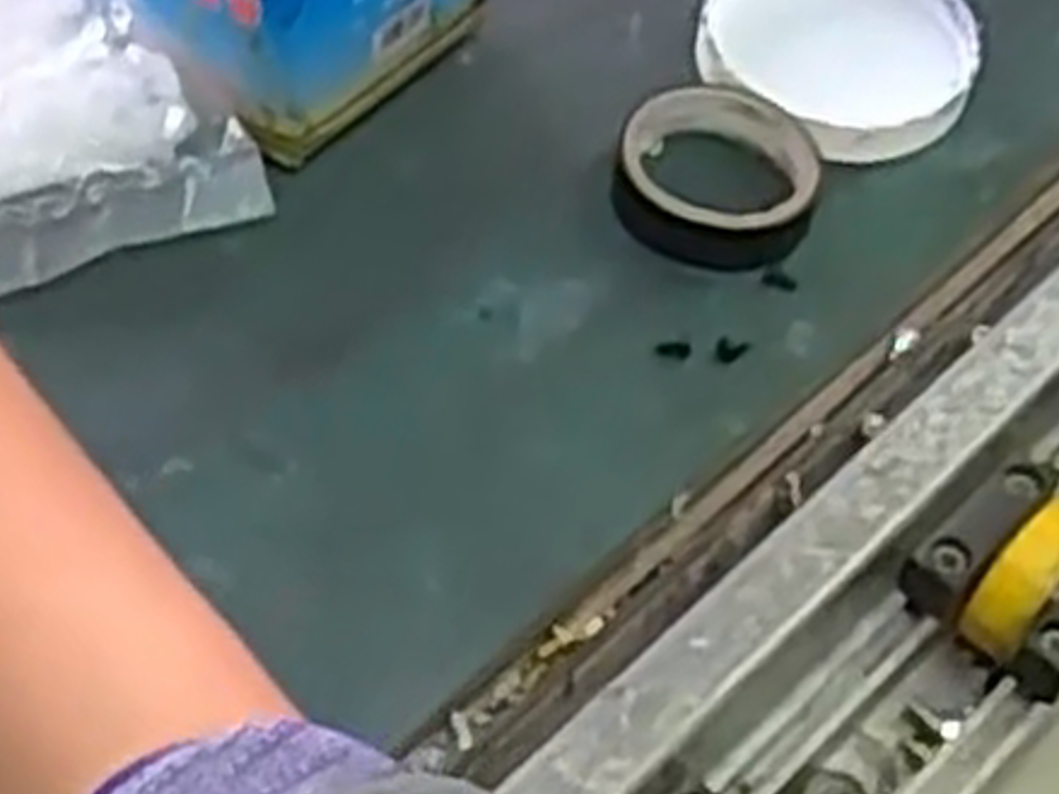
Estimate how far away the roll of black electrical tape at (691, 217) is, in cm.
55.4
